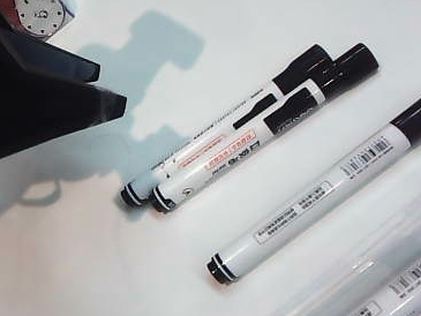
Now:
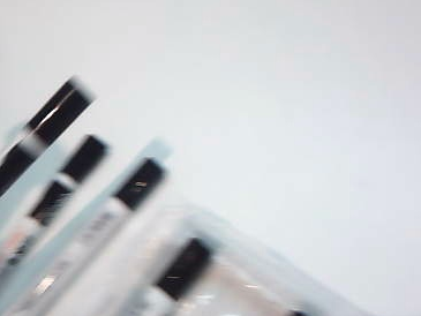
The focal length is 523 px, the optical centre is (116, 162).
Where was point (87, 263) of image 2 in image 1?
[338, 194]
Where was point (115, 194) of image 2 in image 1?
[394, 120]
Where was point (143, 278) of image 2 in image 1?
[418, 224]
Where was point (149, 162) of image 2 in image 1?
out of view
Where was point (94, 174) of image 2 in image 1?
[353, 94]
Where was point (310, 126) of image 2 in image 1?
out of view
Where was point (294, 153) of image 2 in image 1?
out of view
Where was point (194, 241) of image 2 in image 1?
out of view
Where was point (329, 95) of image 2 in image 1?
out of view
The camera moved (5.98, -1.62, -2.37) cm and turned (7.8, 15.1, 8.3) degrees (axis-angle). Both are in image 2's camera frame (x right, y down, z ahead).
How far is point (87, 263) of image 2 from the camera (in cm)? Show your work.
Same point in image 1: (338, 194)
Lens distortion: small
Without the rotation = (338, 194) rotated by (-7.8, -15.1, -8.3) degrees = (198, 241)
Shift in x = 198 - 87 = 111 px
Pixels from centre = 198 - 116 = 82 px
Depth = (focal length * move right - pixels from centre * move ahead) / shift = (523 * 5.98 - 82 * (-2.37)) / 111 = (3127.54 - (-194.34)) / 111 = 3321.88 / 111 = 29.9 cm
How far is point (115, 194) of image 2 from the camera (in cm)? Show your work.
Same point in image 1: (394, 120)
Lens distortion: small
Without the rotation = (394, 120) rotated by (-7.8, -15.1, -8.3) degrees = (232, 166)
Shift in x = 232 - 115 = 117 px
Pixels from centre = 232 - 116 = 116 px
Depth = (focal length * move right - pixels from centre * move ahead) / shift = (523 * 5.98 - 116 * (-2.37)) / 117 = (3127.54 - (-274.92)) / 117 = 3402.46 / 117 = 29.1 cm
